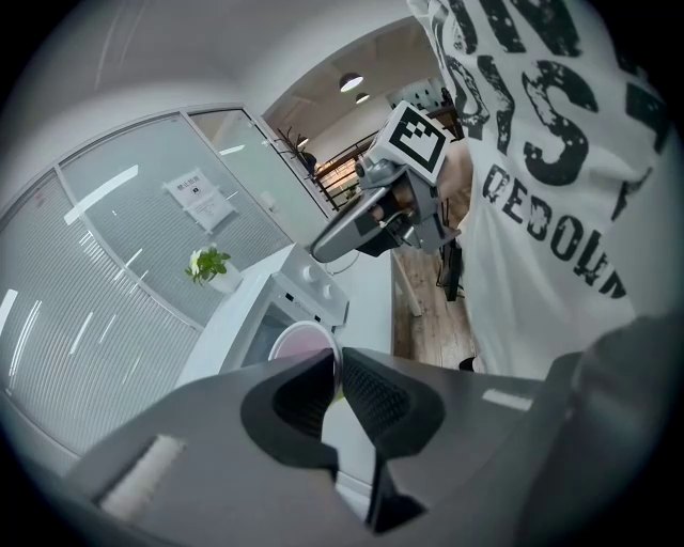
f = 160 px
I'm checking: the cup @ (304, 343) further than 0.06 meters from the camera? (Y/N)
Y
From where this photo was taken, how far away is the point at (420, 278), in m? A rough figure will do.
1.26 meters
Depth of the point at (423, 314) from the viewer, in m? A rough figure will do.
1.05 meters
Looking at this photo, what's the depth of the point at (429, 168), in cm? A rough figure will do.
13 centimeters
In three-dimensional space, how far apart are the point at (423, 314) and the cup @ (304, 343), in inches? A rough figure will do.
45 inches
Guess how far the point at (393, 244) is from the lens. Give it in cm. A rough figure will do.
22 centimeters
